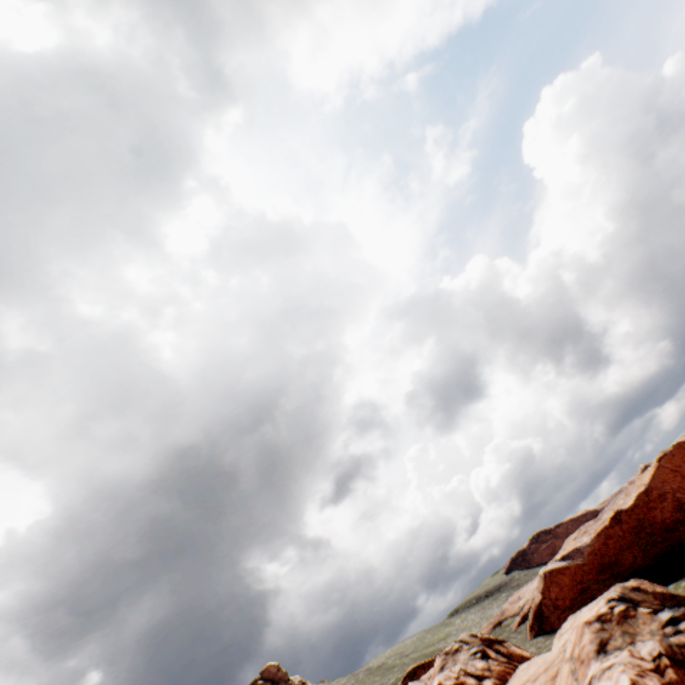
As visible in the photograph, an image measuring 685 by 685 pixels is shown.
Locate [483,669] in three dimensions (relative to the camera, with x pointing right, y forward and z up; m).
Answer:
(12.43, 37.53, -28.44)

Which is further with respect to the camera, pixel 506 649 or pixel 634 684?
pixel 506 649

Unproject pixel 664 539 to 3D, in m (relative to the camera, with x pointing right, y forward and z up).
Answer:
(37.58, 49.21, -23.02)

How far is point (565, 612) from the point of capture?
48727mm

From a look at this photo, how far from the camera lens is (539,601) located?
2015 inches

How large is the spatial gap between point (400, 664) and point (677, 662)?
6902cm

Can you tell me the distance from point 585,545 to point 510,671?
1952 cm

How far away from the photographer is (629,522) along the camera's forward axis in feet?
164

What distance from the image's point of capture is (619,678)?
663 inches

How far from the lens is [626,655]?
18661mm

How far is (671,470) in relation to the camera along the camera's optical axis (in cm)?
5116

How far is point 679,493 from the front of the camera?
49448 millimetres

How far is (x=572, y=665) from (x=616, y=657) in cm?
422

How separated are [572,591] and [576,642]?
3217 cm

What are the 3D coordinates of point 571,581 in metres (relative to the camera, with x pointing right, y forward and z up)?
(26.51, 49.38, -27.54)

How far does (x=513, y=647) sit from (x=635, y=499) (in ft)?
73.9

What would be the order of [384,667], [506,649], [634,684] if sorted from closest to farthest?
[634,684]
[506,649]
[384,667]

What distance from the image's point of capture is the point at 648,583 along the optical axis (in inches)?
1628

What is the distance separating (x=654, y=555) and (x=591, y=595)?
878 cm

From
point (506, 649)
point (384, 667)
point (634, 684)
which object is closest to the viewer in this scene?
point (634, 684)

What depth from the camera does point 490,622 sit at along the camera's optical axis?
2539 inches
